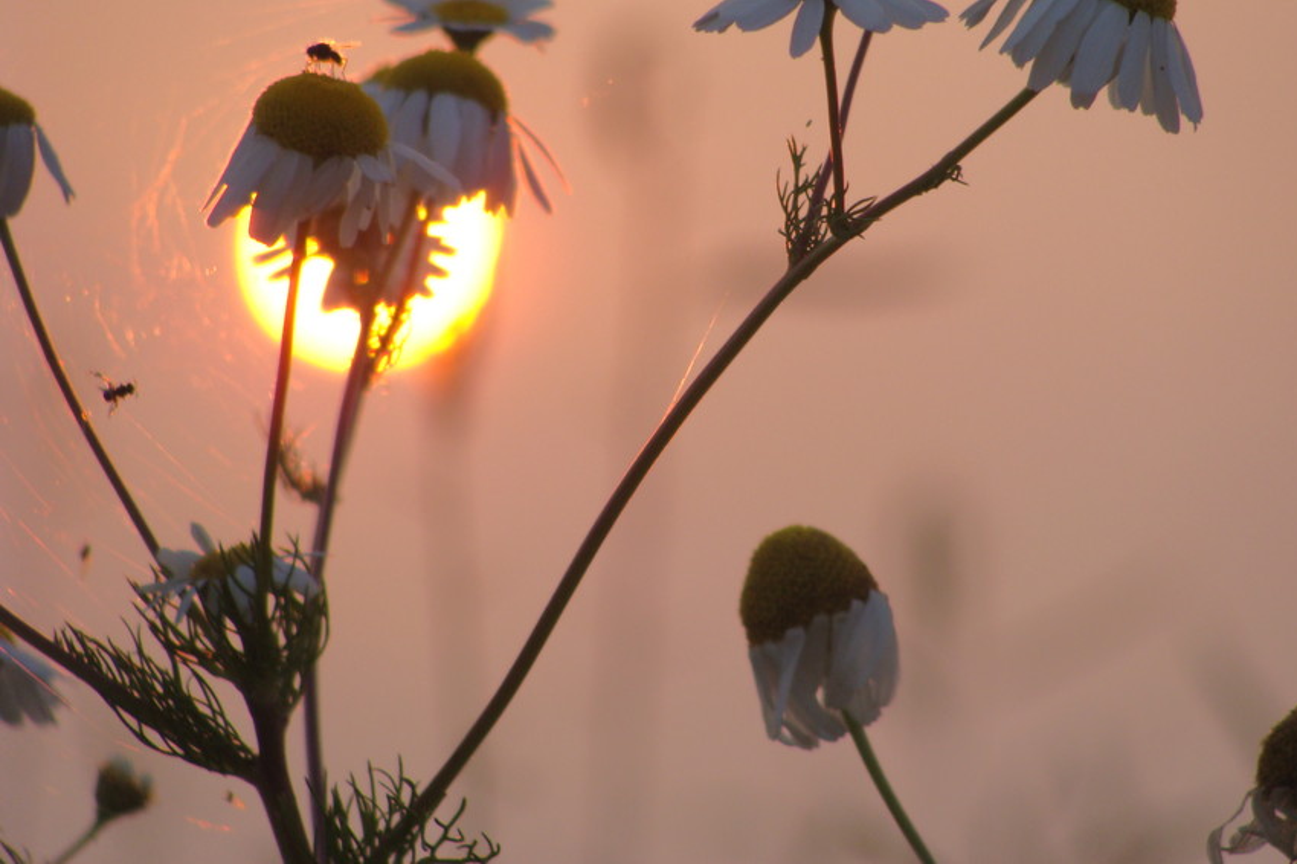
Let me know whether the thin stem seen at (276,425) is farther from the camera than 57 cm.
No.
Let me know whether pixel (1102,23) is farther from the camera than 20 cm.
Yes.
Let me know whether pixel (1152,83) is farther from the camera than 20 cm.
Yes.
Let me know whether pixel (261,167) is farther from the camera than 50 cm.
No.
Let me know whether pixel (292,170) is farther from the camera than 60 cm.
No.
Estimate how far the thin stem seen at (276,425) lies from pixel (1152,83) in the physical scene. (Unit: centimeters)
11.9 cm.
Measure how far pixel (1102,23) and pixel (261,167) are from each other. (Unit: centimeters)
10.9 cm.
